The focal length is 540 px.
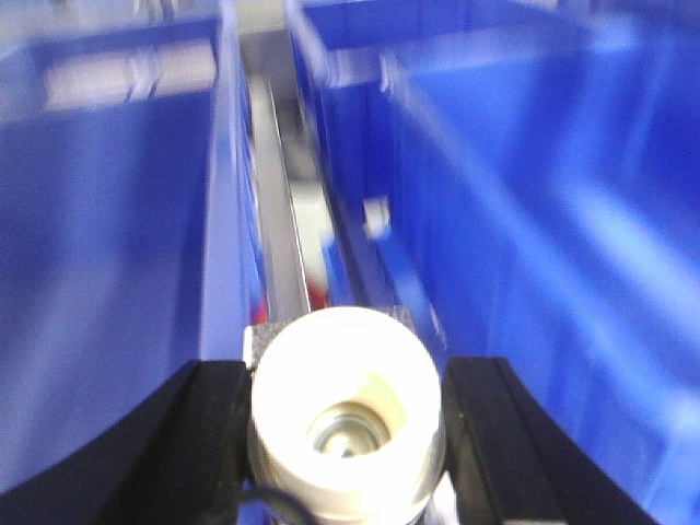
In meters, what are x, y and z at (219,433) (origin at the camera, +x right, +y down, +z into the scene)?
(-0.018, 0.030, 0.084)

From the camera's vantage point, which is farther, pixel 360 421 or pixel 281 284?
pixel 281 284

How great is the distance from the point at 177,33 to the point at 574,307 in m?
0.748

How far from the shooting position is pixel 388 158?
22.49 inches

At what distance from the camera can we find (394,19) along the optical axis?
3.082 ft

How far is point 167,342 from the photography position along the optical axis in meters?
0.444

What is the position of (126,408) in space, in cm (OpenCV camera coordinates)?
(-15.5, 12.5, 39.8)

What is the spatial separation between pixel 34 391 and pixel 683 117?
25.78 inches

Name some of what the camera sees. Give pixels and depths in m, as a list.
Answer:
- metal rail (280, 218): 0.570 m

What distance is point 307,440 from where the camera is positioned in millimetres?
103

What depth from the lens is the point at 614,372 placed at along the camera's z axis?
0.208m

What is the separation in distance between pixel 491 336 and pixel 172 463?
0.982 feet

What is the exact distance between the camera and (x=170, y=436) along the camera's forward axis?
0.275 feet

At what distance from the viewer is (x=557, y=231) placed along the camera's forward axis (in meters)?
0.580

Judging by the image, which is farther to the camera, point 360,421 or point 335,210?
point 335,210

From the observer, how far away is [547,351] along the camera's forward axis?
0.264 metres

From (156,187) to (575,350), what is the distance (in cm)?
40.3

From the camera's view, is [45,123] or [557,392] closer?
[557,392]
